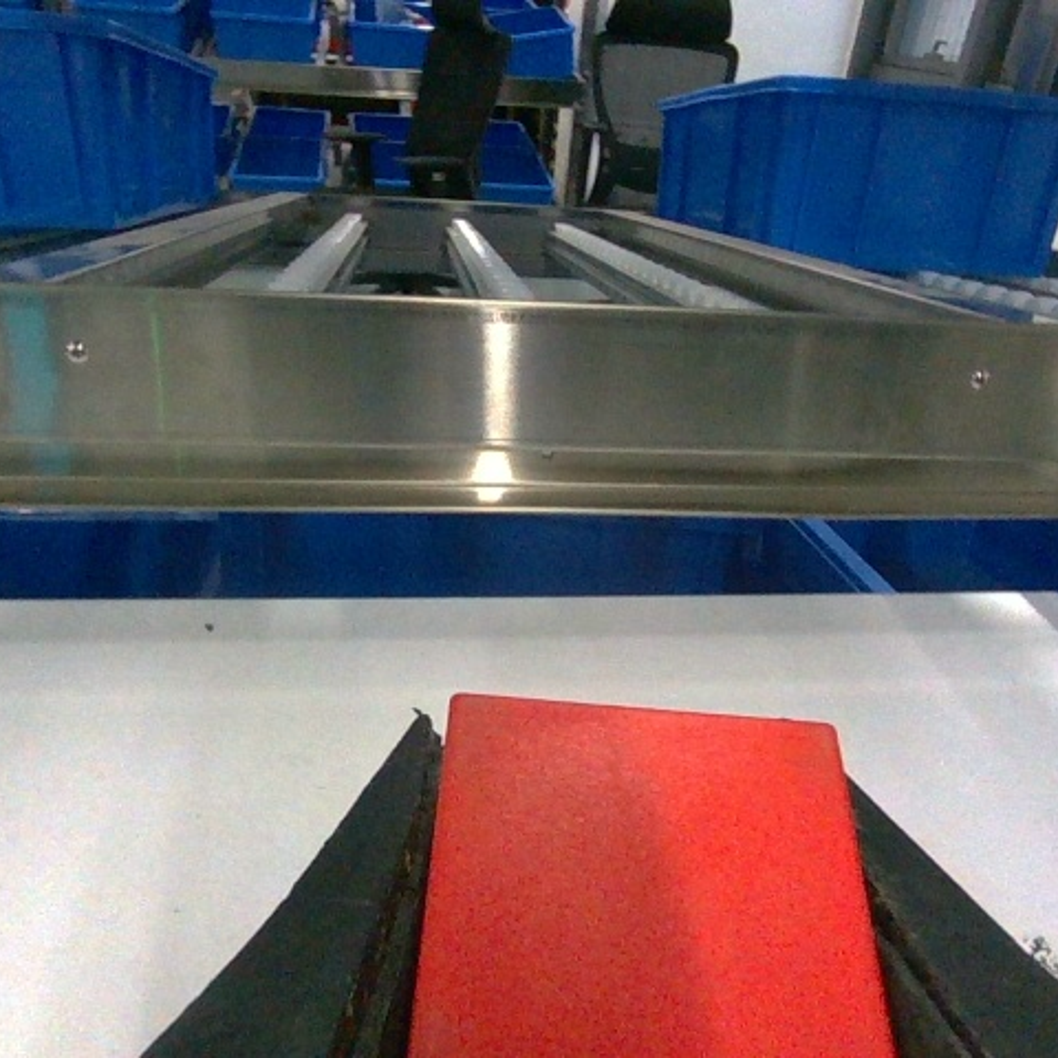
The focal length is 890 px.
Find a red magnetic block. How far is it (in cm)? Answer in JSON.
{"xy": [640, 893], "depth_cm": 7.1}
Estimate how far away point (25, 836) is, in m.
0.35
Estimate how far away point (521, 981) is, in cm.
6.7
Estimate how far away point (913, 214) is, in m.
0.90
